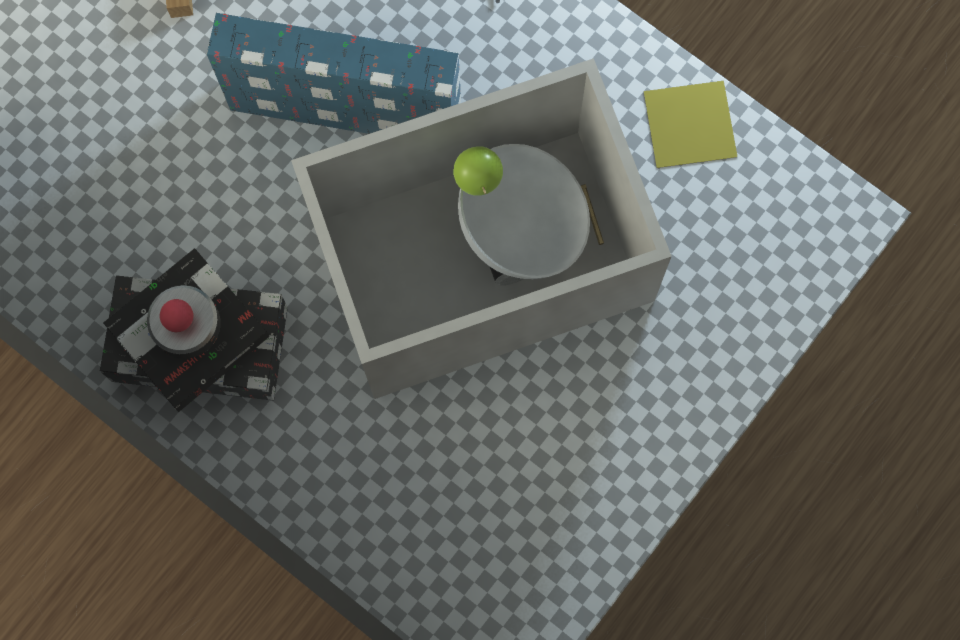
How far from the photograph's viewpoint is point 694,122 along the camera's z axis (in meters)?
2.283

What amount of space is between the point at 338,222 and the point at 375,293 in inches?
4.22

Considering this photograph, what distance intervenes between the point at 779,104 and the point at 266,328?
46.20 inches

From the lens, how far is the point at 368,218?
2256mm

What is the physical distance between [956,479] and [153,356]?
1.371 metres

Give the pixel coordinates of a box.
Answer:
(203, 367)

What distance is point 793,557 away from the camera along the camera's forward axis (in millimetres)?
2777

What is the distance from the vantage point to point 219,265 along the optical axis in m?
2.246

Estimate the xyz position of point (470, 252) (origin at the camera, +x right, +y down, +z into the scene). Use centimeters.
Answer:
(-1.2, -8.7, 224.4)

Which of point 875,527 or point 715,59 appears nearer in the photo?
point 875,527

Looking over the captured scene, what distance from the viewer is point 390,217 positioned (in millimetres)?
2256

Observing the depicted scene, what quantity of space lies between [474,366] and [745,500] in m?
0.765

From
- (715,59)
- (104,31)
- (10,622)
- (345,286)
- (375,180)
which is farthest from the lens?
(715,59)

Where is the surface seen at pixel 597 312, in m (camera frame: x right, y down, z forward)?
(0.147, -0.009, 2.173)

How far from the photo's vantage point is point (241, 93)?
221.9 centimetres

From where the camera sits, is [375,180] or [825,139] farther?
[825,139]

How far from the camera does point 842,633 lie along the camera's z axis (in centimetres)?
274.9

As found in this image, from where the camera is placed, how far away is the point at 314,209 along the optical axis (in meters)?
2.033

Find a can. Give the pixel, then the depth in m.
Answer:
(194, 333), 2.086 m
